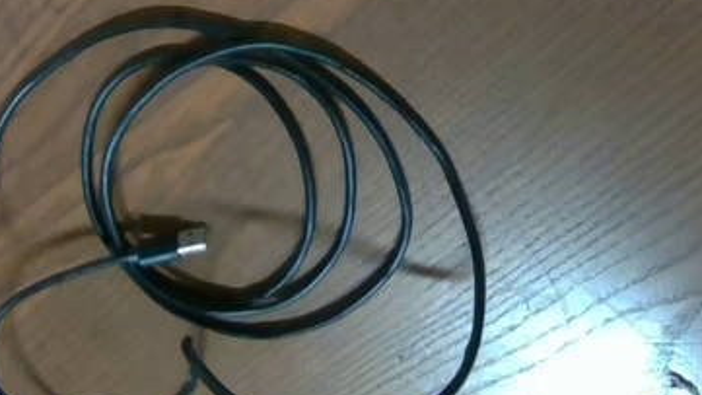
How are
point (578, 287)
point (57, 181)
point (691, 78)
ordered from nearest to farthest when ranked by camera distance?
point (691, 78)
point (578, 287)
point (57, 181)

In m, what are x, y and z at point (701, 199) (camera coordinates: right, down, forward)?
(0.138, 0.001, 0.241)

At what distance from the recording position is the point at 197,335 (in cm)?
30.7

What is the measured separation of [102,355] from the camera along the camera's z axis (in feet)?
1.055

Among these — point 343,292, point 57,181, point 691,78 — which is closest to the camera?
point 691,78

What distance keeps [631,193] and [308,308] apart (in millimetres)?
148

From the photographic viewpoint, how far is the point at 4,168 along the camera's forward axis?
0.309 metres

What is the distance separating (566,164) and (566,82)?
3.2 cm

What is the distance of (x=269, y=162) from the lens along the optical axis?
0.913 ft

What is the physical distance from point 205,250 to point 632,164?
0.621ft

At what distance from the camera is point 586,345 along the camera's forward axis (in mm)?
264

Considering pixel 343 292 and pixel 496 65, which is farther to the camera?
pixel 343 292

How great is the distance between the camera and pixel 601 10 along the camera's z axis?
0.235 metres

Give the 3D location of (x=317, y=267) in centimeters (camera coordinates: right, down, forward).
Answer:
(-1.4, 3.2, 28.3)

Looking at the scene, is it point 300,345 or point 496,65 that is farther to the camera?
point 300,345

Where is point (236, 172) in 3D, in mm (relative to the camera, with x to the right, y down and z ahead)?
(-50, -11, 283)

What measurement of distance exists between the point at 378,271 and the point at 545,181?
0.081m

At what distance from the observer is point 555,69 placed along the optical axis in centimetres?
24.3

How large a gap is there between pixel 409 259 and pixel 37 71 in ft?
0.608

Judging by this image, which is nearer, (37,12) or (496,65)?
(496,65)

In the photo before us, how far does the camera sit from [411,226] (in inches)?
10.61

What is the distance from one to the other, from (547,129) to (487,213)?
0.137ft

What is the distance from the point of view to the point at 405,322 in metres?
0.280
